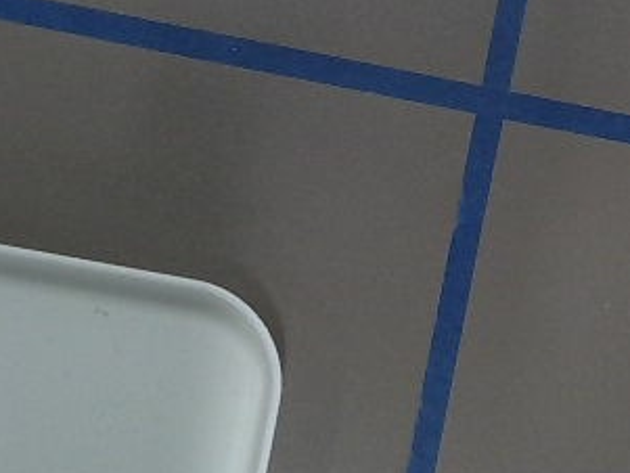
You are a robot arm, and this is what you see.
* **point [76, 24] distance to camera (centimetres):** 33.7
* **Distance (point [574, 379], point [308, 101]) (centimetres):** 13.6
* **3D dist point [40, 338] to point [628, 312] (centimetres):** 20.6
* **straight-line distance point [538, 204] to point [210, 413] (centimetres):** 13.7
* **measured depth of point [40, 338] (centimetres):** 33.5
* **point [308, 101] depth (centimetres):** 34.0
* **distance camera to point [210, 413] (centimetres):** 33.7
